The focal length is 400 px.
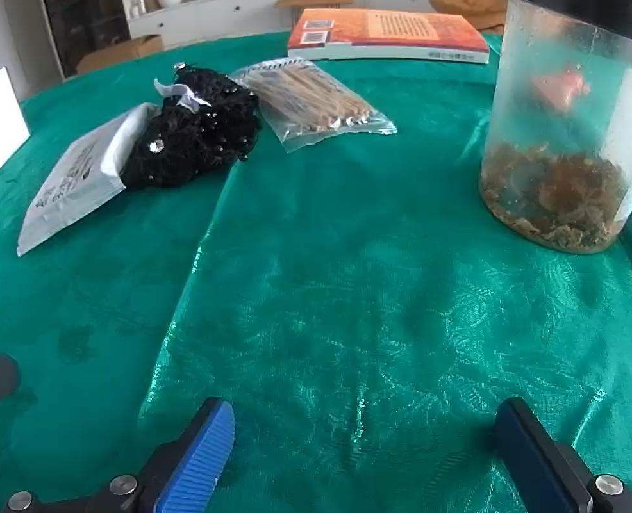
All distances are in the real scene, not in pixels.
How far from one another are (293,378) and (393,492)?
49 millimetres

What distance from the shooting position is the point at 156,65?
0.454 metres

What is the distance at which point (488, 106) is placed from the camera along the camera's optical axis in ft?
0.856

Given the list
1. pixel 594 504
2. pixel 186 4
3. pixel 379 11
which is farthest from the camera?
pixel 186 4

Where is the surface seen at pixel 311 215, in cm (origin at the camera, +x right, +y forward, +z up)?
(-0.2, 18.4, 1.9)

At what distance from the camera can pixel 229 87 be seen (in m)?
0.254

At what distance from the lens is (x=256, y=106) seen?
263 mm

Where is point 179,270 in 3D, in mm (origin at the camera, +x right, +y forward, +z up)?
(-60, 167, -5)

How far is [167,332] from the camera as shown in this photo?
0.469ft

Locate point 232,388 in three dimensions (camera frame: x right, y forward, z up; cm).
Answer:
(-2.8, 12.4, -4.3)

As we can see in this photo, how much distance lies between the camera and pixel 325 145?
0.755ft

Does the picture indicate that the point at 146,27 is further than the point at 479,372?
Yes

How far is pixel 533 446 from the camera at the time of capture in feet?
0.245

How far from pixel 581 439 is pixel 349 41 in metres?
0.374

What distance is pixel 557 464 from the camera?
0.065 metres

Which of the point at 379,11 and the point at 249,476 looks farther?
the point at 379,11

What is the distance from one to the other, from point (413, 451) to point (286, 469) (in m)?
0.038

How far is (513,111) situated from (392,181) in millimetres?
74

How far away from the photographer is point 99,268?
0.581ft

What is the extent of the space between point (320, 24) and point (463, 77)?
0.602 ft

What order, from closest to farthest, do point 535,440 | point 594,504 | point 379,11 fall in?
point 594,504, point 535,440, point 379,11

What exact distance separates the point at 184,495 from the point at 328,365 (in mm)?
65

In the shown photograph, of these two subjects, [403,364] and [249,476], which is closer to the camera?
[249,476]
